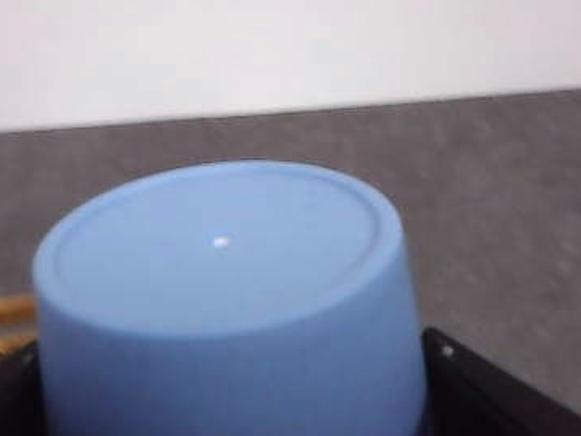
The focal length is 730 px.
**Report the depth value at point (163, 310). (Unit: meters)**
0.094 m

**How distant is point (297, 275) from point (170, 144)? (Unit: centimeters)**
51.3 cm

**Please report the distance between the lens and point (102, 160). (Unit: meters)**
0.584 m

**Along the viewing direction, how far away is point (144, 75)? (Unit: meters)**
0.599 m

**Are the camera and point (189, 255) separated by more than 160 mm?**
No

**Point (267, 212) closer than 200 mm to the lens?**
Yes

